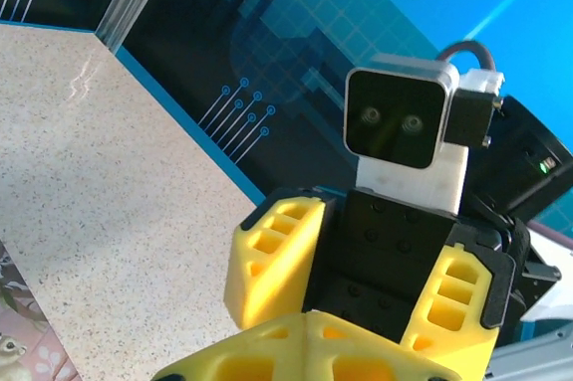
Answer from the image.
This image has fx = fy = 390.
in gripper-cam coordinates, is the tin @ (11,351) an up move or a down move?
Answer:
down
Along the approach direction, how far is the tin @ (11,351) past the fingertips? A rough figure will do. Write numbers in words.
Answer:
ten centimetres
How far is the tin @ (11,351) laterally from where the fingertips are? A rough figure will do. Write numbers in words.
Answer:
nineteen centimetres to the left
